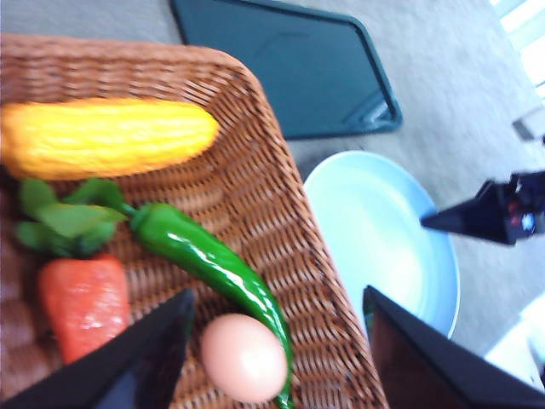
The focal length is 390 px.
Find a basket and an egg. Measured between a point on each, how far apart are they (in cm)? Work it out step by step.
Basket: pixel (281, 214), depth ≈ 27.8 cm
Egg: pixel (244, 356), depth ≈ 22.4 cm
Offset across the image ≈ 8.3 cm
Depth offset = 27.8 − 22.4 = 5.4 cm
Straight-line distance = √(offset across the image² + depth offset²) = √(8.3² + 5.4²) = 9.9 cm
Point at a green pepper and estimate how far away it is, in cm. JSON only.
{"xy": [214, 265], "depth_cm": 24.3}
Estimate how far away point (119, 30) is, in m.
0.32
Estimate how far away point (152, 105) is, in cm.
24.5
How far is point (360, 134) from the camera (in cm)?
44.0
